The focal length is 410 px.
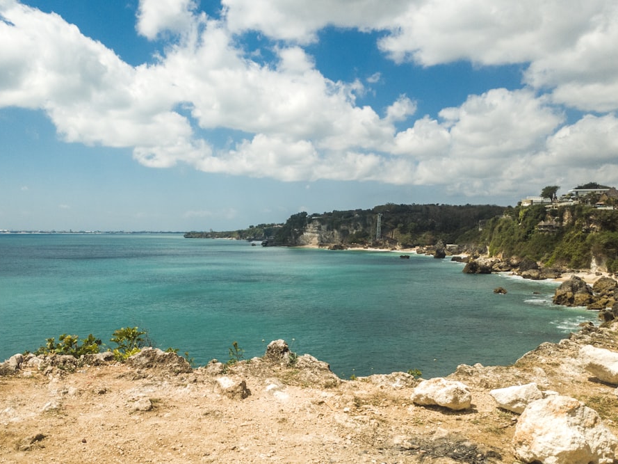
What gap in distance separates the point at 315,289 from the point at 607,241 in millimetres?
46167

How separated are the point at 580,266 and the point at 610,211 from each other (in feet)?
36.1

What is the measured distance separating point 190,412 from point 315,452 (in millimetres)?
3216

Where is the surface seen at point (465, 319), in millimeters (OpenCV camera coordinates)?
(14060, 7907, 36321)

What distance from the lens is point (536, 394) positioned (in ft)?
29.9

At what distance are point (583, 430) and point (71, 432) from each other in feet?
31.4

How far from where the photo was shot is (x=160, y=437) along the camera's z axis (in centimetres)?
804

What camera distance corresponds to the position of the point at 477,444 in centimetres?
788

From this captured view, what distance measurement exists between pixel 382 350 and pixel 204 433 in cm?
1968

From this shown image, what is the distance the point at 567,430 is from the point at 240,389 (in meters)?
7.05

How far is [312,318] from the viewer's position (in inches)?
1444

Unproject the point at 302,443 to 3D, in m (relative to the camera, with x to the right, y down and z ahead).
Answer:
(-0.14, 4.16, 7.98)

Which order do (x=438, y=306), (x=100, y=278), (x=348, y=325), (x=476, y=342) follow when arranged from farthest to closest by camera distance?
1. (x=100, y=278)
2. (x=438, y=306)
3. (x=348, y=325)
4. (x=476, y=342)

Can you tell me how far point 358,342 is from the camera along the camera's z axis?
92.6 ft

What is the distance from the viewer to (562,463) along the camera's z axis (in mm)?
6809

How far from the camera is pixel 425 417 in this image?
9208 millimetres

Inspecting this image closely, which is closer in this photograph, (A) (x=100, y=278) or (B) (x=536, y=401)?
(B) (x=536, y=401)

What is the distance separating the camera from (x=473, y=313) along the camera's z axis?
128 ft

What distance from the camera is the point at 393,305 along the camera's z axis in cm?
4311

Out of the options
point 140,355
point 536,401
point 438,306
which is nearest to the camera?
point 536,401

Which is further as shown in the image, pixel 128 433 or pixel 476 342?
pixel 476 342

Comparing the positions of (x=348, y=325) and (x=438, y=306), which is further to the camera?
(x=438, y=306)

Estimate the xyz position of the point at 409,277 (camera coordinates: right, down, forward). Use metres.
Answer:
(17.74, 8.14, 71.24)
